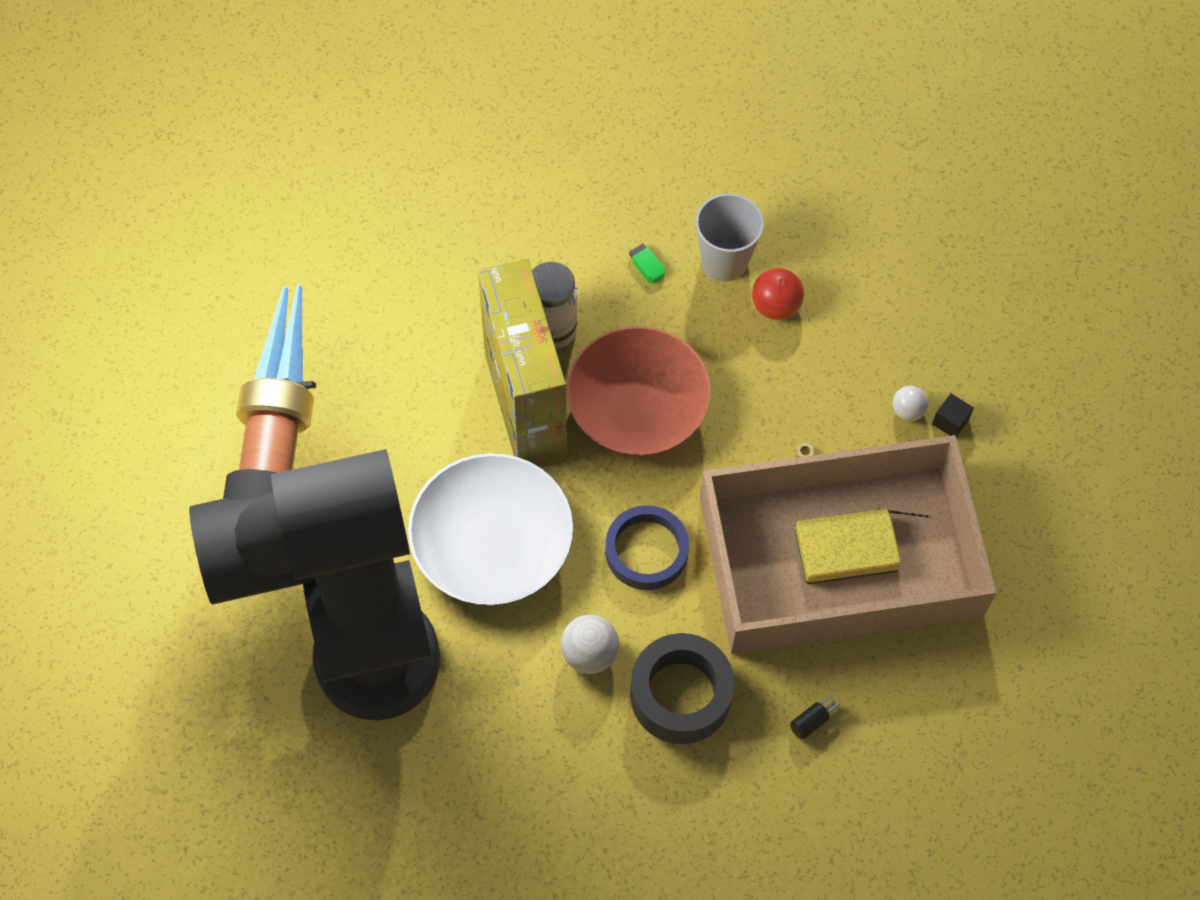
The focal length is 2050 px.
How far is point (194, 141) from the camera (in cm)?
264.8
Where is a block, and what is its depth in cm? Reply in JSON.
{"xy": [952, 415], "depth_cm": 245.3}
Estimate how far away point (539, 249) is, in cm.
258.5
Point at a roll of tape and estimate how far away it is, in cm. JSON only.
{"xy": [653, 517], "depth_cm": 241.2}
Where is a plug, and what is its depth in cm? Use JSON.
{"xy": [647, 263], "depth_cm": 255.8}
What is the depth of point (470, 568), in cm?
239.4
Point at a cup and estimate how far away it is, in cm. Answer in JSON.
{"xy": [728, 235], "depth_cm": 257.6}
